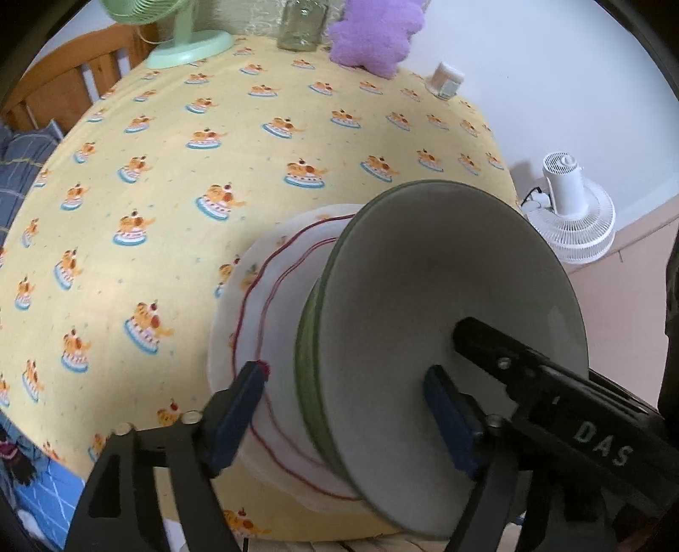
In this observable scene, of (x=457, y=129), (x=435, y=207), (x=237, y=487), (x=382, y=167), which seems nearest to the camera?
(x=435, y=207)

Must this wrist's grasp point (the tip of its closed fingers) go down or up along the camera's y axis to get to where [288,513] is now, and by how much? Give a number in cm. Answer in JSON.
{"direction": "down", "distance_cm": 12.3}

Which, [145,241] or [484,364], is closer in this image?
[484,364]

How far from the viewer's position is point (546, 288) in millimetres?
98

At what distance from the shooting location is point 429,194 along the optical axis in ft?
0.279

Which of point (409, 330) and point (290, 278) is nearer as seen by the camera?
point (409, 330)

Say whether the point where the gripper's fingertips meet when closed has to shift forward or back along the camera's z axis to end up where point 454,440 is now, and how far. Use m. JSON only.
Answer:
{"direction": "back", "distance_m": 0.057}

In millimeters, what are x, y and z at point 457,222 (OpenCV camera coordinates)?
(48, -31, 98)

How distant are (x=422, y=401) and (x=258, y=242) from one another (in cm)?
12.4

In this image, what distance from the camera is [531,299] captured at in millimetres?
105

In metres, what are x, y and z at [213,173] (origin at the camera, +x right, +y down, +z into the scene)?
(-0.117, -0.112, 0.196)

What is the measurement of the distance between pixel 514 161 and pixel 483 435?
2.589 feet

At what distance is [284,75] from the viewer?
0.870 feet

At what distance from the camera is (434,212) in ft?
0.301

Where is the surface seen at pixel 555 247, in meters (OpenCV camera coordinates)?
(0.511, -0.118, 0.463)

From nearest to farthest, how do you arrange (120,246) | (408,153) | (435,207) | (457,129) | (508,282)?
(435,207) < (508,282) < (120,246) < (408,153) < (457,129)

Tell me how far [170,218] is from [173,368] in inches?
4.72

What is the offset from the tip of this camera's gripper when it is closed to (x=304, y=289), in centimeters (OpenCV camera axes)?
(-2.1, -3.9, 1.7)

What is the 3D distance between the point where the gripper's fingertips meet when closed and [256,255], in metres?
0.078

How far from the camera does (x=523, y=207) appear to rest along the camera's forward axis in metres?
0.523

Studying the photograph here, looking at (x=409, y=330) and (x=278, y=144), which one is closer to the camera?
(x=409, y=330)

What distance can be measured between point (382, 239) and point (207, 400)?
15.1cm

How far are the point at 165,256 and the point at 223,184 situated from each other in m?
0.080

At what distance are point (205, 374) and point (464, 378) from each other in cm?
15.9

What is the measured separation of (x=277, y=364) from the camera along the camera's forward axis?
0.128 metres

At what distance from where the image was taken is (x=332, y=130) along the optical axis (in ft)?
0.819

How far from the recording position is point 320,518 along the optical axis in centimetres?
14.2
